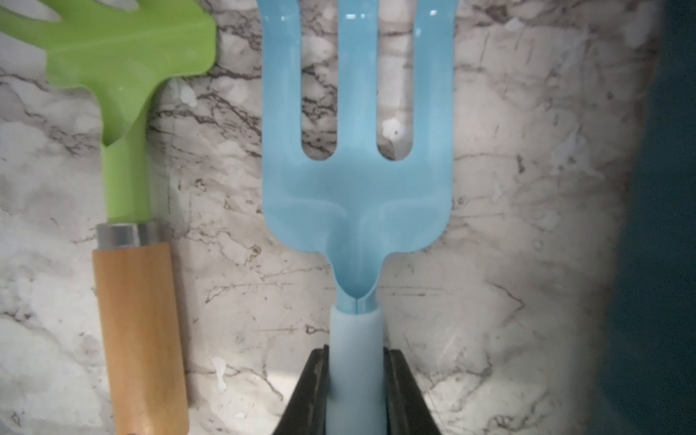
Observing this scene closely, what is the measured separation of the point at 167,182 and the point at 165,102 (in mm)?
30

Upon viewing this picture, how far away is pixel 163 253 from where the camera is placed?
0.315 feet

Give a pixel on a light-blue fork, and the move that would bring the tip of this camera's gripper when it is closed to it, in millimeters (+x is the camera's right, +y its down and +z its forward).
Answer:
(358, 188), offset (2, -61, -9)

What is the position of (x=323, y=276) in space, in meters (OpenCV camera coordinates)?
(-0.011, 0.021, 0.100)

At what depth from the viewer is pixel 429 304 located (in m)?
0.097

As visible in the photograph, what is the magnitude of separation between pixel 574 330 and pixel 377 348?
0.078 meters

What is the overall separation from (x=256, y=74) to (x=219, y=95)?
0.017 metres

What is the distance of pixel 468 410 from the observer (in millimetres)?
101

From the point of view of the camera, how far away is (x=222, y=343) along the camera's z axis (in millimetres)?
108

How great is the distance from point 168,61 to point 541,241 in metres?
0.154

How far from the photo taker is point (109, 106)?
0.094m

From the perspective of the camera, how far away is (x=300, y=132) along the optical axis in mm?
88

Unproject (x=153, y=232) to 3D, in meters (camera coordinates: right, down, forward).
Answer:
(-0.078, 0.004, 0.095)

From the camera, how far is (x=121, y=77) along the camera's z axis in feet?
0.308

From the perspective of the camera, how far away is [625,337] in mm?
88
